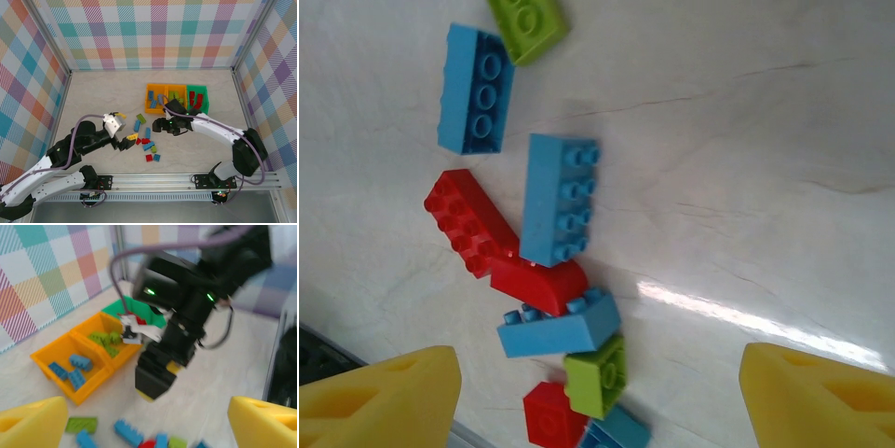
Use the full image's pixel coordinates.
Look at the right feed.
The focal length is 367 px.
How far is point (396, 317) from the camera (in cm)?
31.8
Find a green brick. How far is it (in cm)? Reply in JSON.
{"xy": [595, 374], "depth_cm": 18.2}
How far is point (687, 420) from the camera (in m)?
0.20
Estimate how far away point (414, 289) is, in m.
0.30
